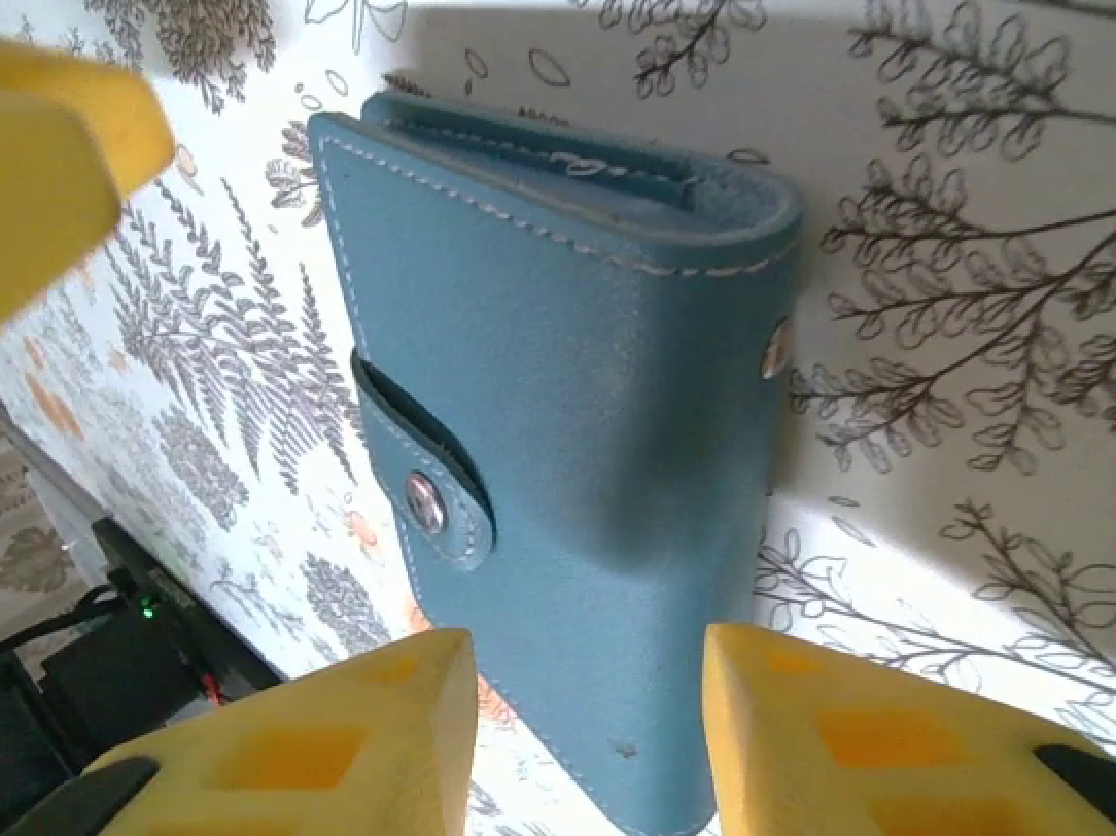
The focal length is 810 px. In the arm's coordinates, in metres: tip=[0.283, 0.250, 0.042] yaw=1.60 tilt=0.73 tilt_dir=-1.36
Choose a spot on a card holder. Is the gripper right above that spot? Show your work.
Card holder: at (575, 379)
Spot straight below the gripper: (633, 619)
Gap right in the image ≈ -0.009 m
Gap up in the image ≈ 0.031 m
Image right, in the arm's axes = (cos(yaw), sin(yaw)) = (cos(1.60), sin(1.60)) = (-0.029, 1.000)
Image up, in the arm's axes = (-sin(yaw), cos(yaw)) = (-1.000, -0.029)
Move = gap right × image right + gap up × image up = -0.009 × (-0.029, 1.000) + 0.031 × (-1.000, -0.029) = (-0.031, -0.010) m
Target = tip + move = (0.283, 0.250) + (-0.031, -0.010) = (0.252, 0.240) m
Length of the move = √((-0.031)² + (-0.010)²) = 0.033 m
Lined up (within 0.02 m)? 0.033 ≥ 0.02, so no
